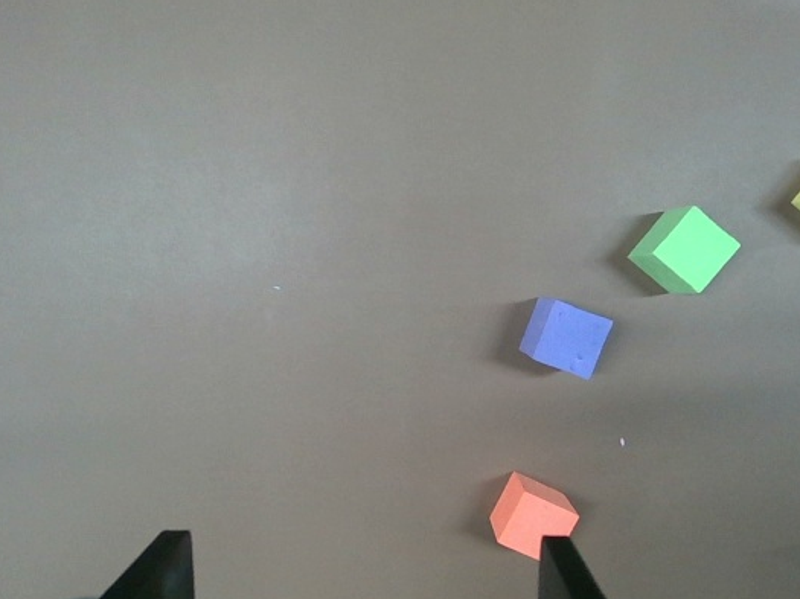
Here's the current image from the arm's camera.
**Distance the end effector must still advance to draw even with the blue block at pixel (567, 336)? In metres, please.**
0.398

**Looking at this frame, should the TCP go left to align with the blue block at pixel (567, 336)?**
nope

